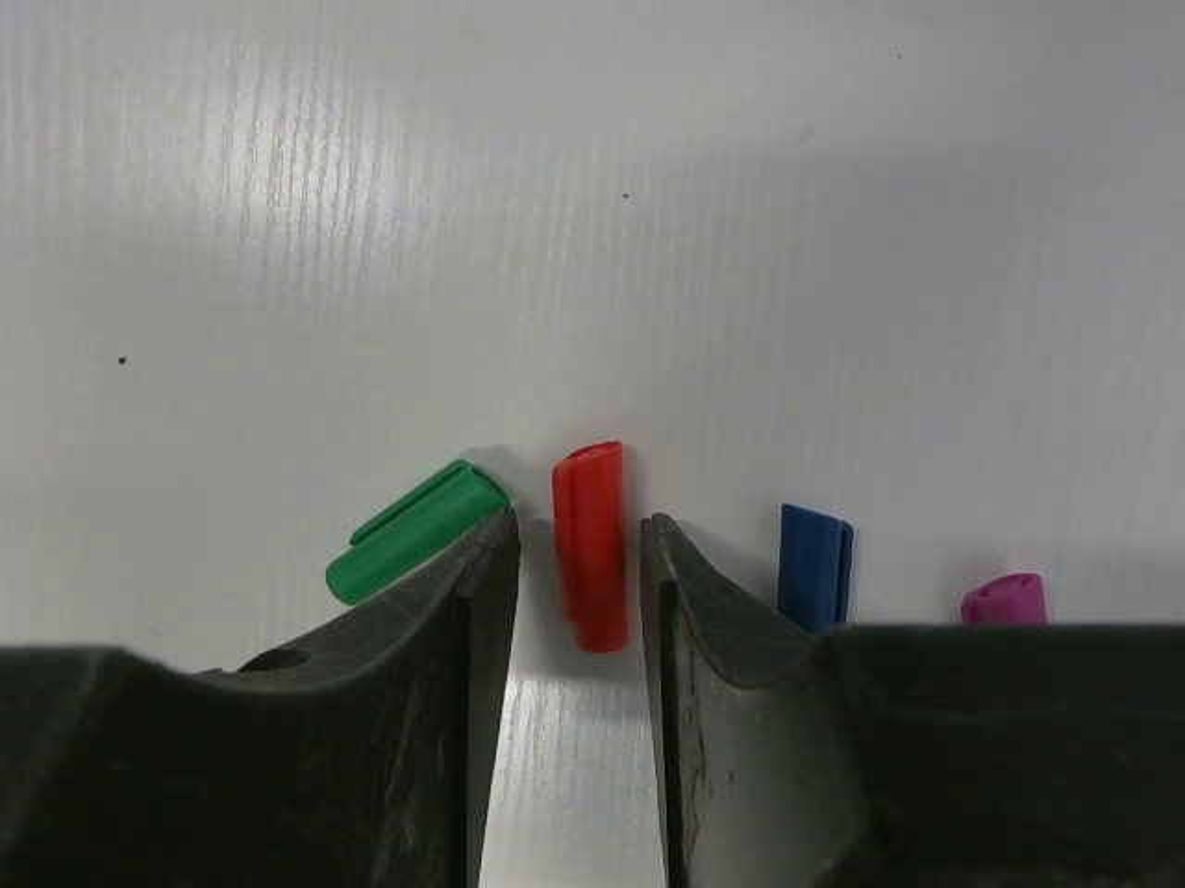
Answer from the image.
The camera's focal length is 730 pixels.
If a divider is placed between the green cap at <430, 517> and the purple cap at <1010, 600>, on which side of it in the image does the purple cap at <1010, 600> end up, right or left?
right
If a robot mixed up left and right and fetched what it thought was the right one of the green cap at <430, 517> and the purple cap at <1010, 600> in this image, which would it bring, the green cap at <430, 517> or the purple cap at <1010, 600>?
the green cap
